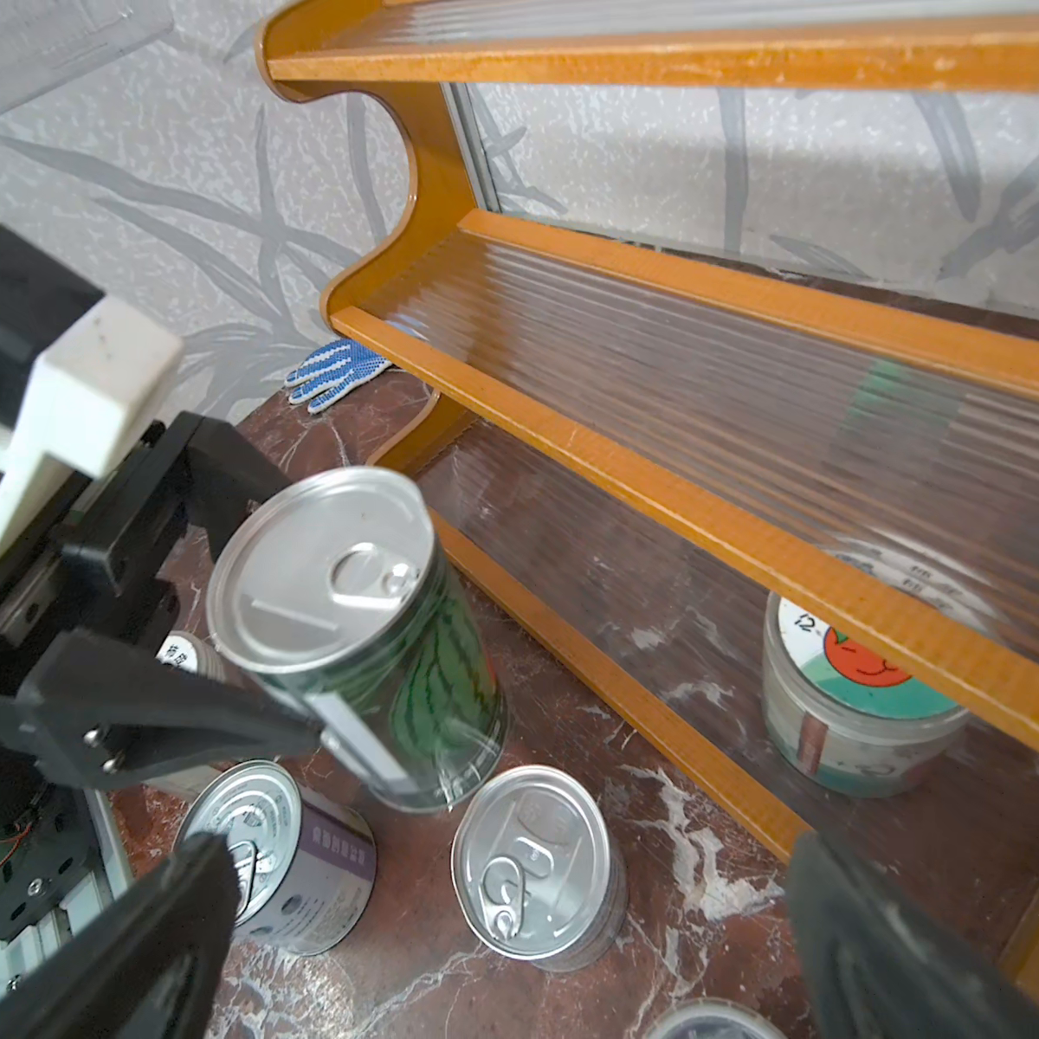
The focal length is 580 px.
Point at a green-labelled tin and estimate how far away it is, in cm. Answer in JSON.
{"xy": [333, 603], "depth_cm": 18.3}
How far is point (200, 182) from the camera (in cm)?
64.0
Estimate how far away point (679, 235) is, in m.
0.669
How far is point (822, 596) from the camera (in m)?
0.197
